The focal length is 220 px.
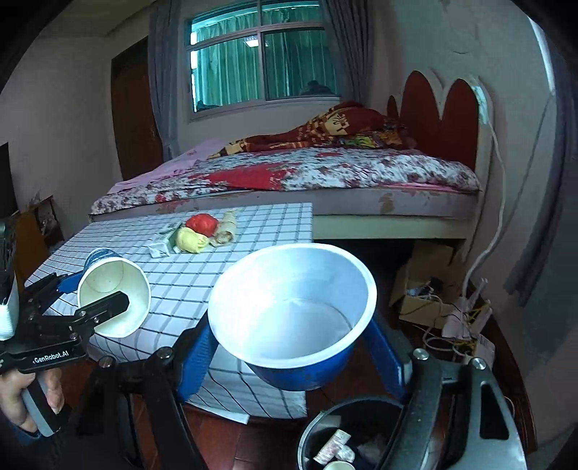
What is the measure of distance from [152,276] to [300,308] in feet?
1.341

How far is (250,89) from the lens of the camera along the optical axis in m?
1.790

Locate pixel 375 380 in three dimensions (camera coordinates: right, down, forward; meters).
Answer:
(0.267, 0.416, 0.576)

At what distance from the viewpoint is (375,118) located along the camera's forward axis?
1.236 meters

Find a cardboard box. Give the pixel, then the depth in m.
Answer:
(426,286), 0.829 m

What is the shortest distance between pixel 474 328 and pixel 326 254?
853 mm

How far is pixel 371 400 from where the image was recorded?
33.2 centimetres

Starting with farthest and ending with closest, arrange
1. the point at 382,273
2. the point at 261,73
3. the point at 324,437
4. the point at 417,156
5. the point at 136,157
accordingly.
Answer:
the point at 136,157, the point at 261,73, the point at 382,273, the point at 417,156, the point at 324,437

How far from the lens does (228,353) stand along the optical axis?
249 mm

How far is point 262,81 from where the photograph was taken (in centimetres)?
171.3

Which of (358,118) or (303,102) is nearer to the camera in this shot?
(358,118)

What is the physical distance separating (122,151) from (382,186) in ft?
9.896

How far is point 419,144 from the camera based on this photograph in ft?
3.677

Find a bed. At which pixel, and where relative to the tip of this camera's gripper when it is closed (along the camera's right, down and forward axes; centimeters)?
[325,177], offset (11.4, -27.4, 57.6)

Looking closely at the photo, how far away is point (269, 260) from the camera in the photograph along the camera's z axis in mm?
133

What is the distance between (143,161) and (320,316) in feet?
9.436

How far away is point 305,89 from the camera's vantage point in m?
1.825

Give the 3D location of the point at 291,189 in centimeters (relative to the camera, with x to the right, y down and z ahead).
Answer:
(0.2, -19.7, 71.7)

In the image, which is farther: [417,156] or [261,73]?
[261,73]

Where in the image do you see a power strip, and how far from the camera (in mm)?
[466, 322], 622 mm

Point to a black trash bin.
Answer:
(347, 438)
